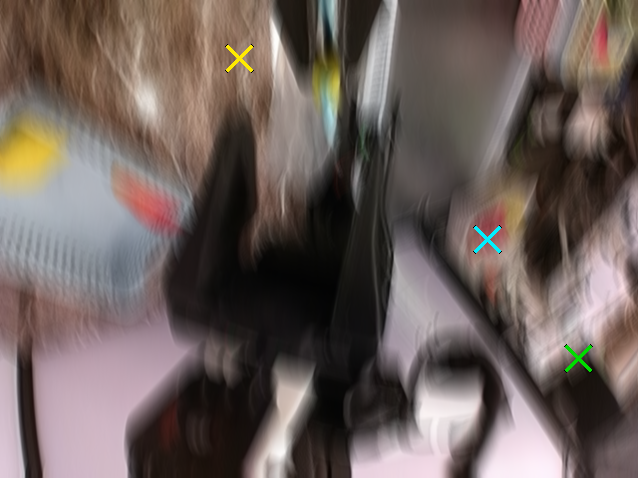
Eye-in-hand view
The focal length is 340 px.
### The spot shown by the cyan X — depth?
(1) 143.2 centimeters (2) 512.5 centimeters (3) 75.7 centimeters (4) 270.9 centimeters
3

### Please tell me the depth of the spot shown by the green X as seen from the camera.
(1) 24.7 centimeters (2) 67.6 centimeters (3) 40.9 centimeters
2

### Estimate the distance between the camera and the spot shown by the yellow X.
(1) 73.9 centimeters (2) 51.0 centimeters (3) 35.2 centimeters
3

